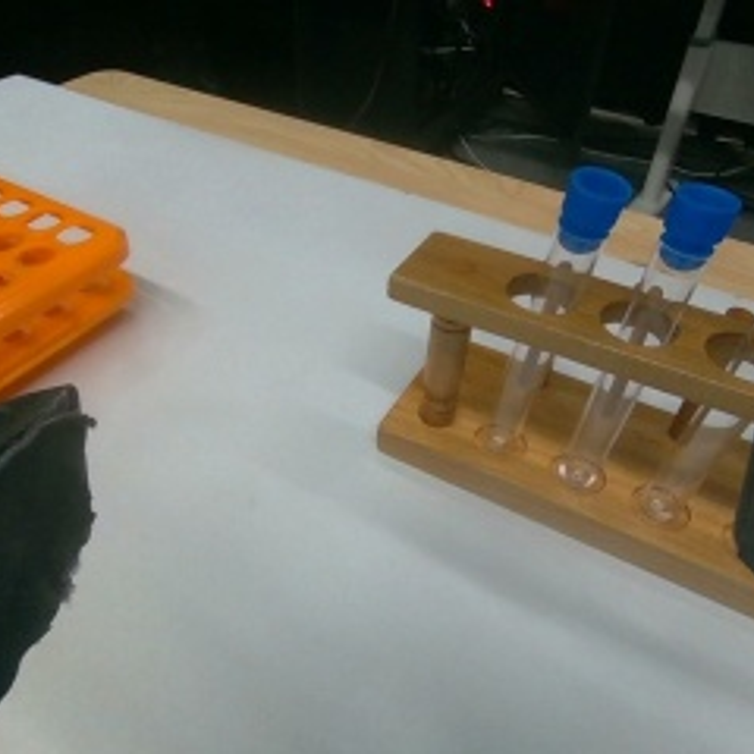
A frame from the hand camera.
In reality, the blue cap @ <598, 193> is 0.014 metres wide.
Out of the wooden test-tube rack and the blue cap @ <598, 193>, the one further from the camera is the wooden test-tube rack.
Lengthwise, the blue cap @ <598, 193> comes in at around 0.019 metres.
